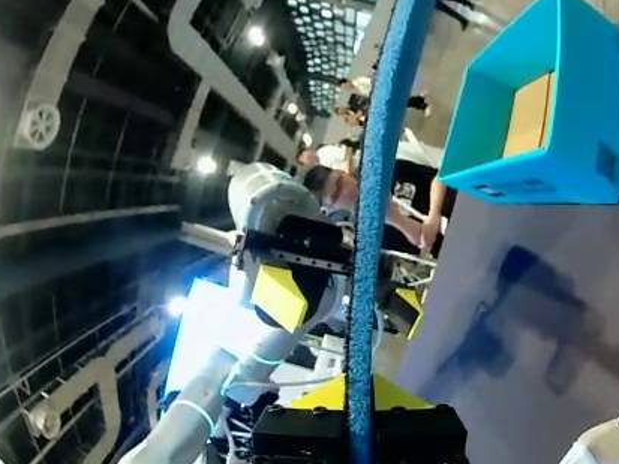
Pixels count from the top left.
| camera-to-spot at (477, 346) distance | 0.498m |
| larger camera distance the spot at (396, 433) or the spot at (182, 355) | the spot at (182, 355) |
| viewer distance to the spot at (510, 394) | 0.352m |
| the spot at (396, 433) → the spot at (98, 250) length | 6.247m |
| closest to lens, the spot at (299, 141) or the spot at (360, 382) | the spot at (360, 382) |
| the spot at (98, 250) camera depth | 4.889m |
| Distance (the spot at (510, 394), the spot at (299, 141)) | 7.845m |
